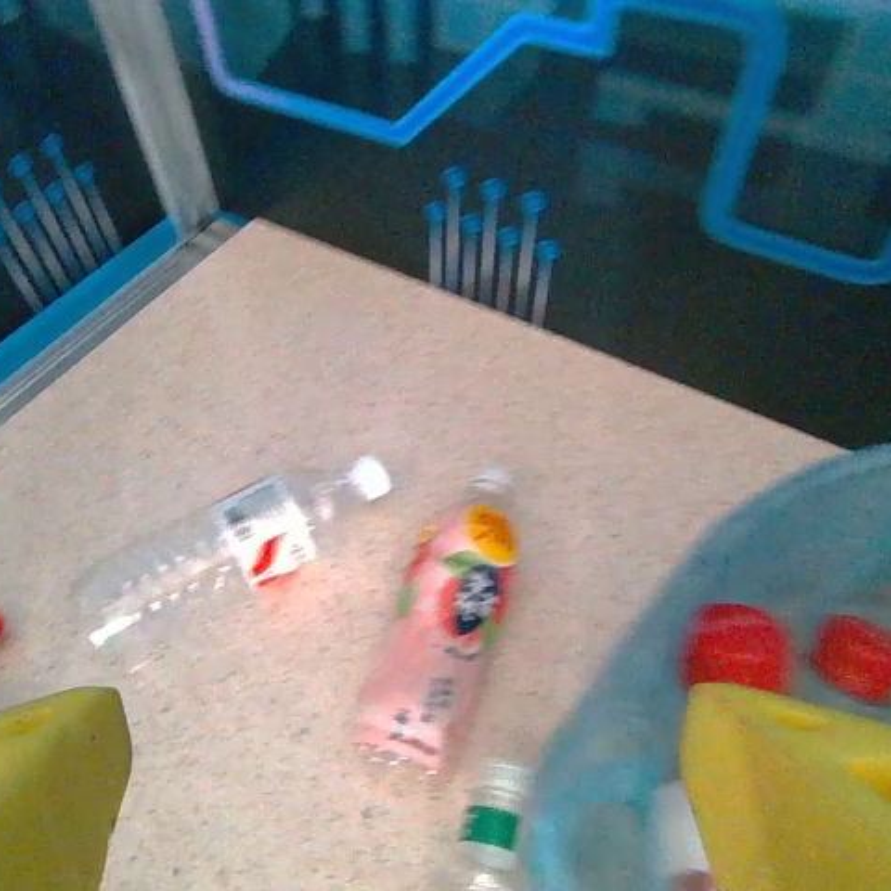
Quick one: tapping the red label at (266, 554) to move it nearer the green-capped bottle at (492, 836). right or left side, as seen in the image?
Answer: Left
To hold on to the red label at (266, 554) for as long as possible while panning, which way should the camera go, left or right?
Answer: Left
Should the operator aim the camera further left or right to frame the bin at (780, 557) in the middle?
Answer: Right
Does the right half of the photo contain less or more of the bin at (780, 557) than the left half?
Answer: More
